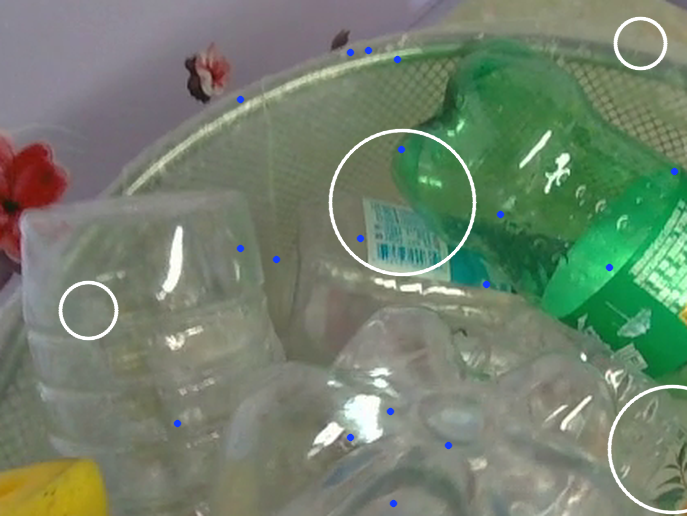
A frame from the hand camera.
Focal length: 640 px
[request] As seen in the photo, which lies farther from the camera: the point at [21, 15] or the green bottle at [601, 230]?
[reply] The point at [21, 15]
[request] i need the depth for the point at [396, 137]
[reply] 20.9 cm
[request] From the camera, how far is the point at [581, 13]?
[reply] 59.8 cm
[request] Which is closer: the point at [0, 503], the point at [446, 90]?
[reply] The point at [0, 503]
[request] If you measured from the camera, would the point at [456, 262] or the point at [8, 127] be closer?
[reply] The point at [456, 262]
